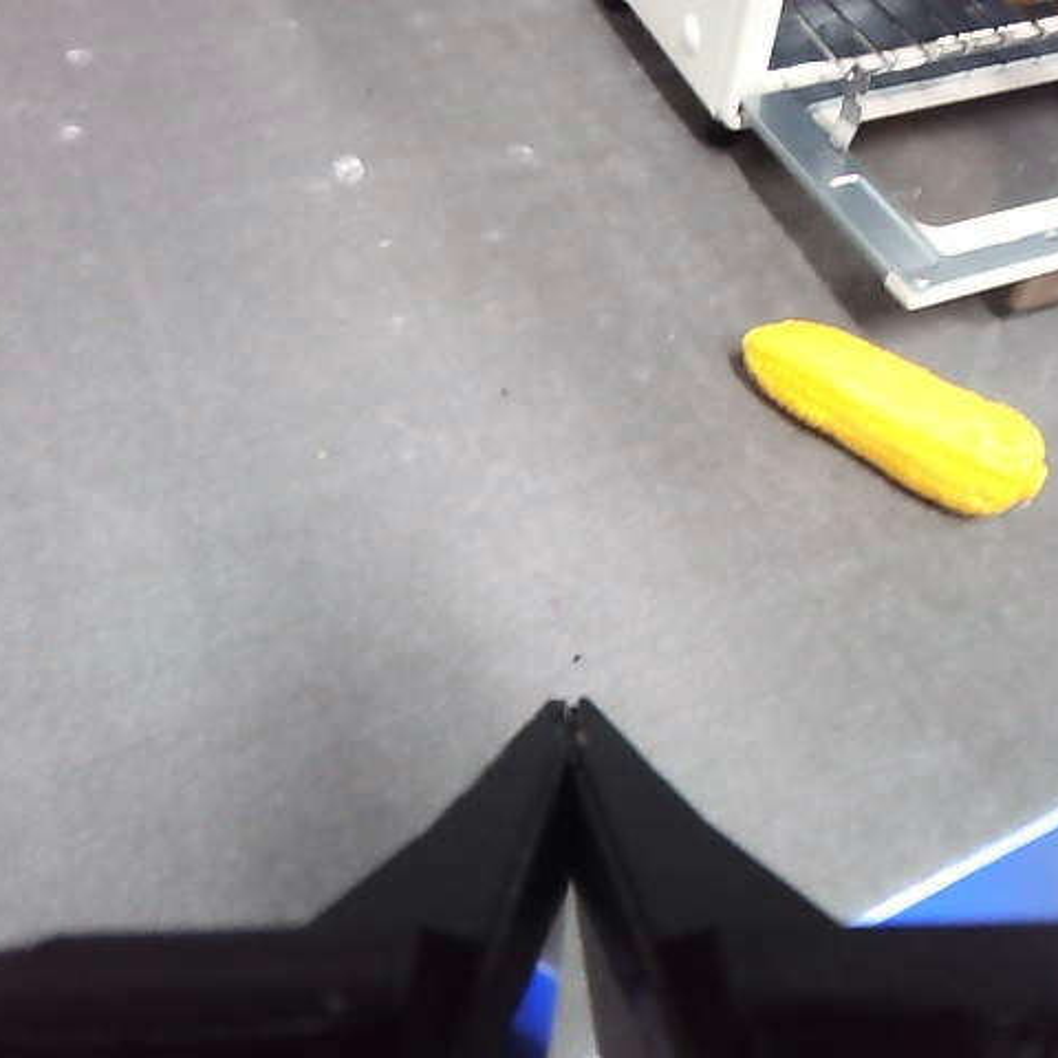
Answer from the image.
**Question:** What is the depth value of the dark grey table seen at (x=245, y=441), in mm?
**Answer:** 425 mm

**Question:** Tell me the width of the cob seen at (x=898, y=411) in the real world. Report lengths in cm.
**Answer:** 4.4 cm

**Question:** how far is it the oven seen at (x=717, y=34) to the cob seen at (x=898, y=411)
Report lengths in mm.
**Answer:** 228 mm

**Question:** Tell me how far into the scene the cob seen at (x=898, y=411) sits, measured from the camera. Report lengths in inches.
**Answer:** 16.0 in

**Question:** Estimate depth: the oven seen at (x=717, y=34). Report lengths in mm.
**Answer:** 500 mm

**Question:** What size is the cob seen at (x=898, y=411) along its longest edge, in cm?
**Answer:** 13.4 cm

